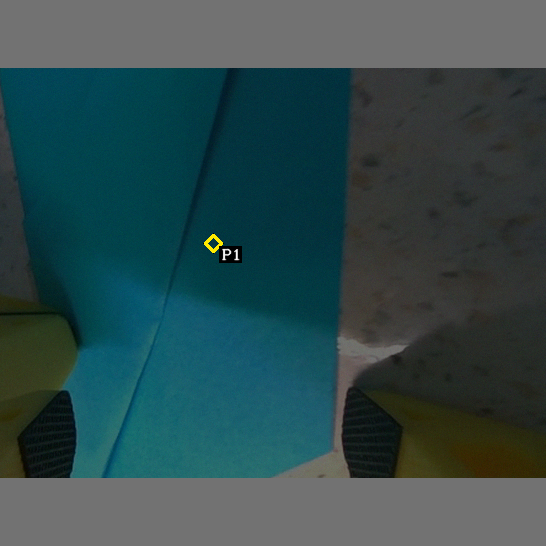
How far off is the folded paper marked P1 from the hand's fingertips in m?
0.034
